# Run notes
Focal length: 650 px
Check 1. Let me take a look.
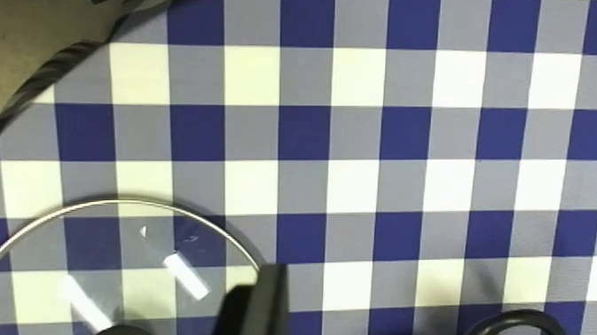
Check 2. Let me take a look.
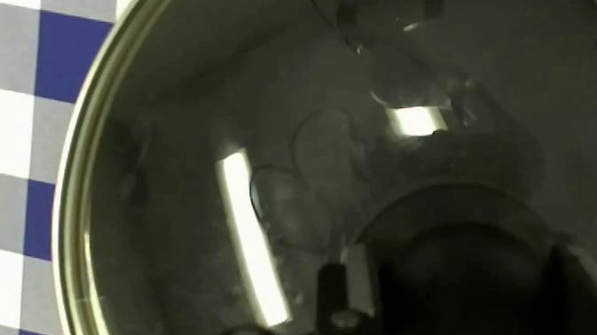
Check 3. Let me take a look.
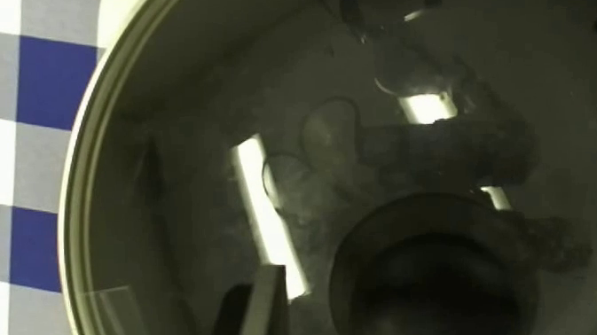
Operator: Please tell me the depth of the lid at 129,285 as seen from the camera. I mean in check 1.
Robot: 52.4 centimetres.
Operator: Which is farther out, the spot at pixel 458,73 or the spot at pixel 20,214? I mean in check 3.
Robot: The spot at pixel 20,214.
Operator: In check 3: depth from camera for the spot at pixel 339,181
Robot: 28.6 centimetres.
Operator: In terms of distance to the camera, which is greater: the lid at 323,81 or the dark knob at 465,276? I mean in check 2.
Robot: The lid.
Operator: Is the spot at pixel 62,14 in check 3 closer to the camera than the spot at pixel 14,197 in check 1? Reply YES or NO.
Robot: YES.
